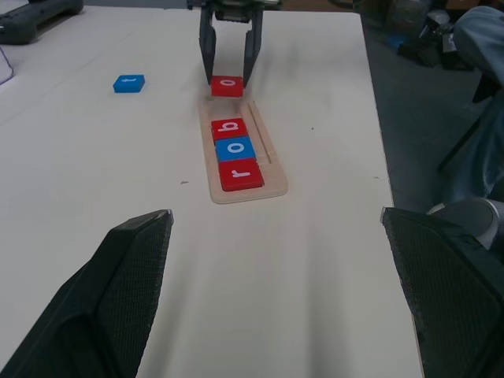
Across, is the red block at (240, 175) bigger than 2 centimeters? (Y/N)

Y

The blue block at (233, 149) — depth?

28.9 centimeters

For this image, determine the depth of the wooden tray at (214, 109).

35.4 centimeters

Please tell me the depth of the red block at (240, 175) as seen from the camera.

26.2 centimeters

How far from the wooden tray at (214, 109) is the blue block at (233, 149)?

8.8 centimeters

